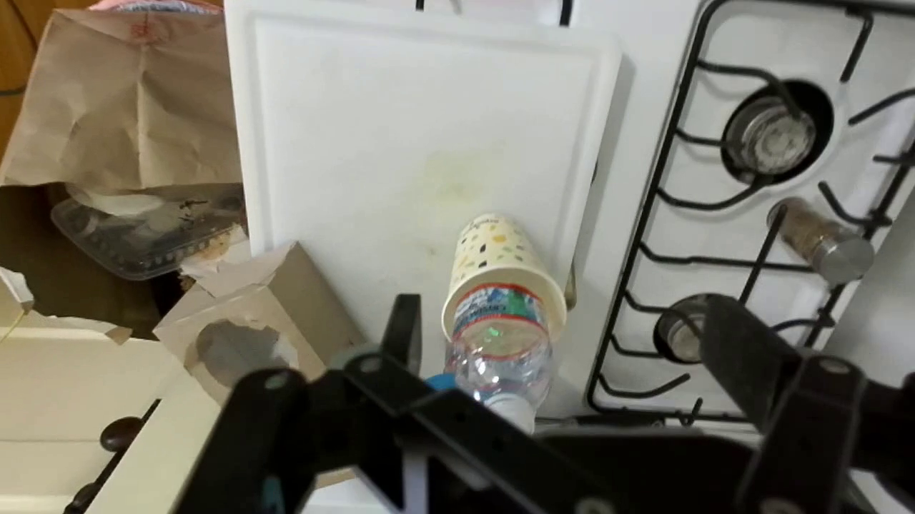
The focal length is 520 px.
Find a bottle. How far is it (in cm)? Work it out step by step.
Pixel: (500, 352)
Edge pixels: (451, 345), (553, 365)
Apparent size = sqrt((553 - 451)^2 + (365 - 345)^2) = 104 px
Real size: about 6.2 cm
Depth = focal length * real size / apparent size = 520 * 6.2 / 104 = 31.0 cm
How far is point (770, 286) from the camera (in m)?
0.555
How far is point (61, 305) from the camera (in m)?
0.589
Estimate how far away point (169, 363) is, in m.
0.939
